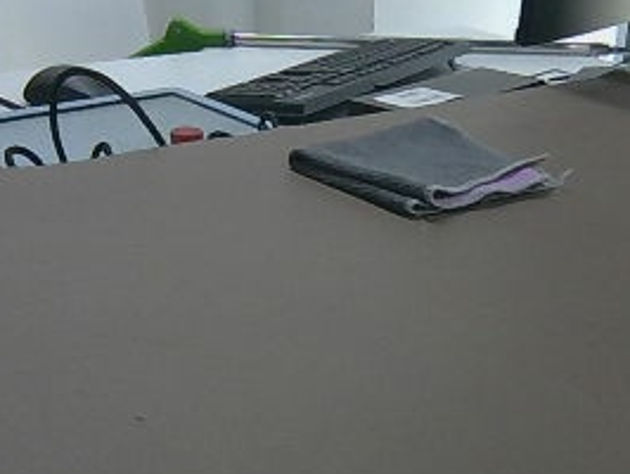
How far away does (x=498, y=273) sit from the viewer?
2.202 feet

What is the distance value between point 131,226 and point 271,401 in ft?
0.753

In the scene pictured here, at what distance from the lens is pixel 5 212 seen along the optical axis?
721 mm

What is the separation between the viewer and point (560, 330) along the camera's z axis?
0.600m

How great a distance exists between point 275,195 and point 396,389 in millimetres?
289

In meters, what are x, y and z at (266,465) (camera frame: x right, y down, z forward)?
(-0.021, 0.097, 0.462)

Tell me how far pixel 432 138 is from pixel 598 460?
18.18 inches

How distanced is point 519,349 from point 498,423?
81 millimetres

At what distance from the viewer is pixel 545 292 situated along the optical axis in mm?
647

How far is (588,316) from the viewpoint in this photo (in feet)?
2.027

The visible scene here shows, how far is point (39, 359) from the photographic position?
54.2 centimetres

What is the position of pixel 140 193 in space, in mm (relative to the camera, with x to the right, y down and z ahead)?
(-119, -29, 776)

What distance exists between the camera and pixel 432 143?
881 mm

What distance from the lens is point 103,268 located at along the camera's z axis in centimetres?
64.3

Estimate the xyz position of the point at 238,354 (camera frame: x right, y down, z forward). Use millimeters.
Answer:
(-39, 59, 556)

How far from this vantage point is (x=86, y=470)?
454 millimetres
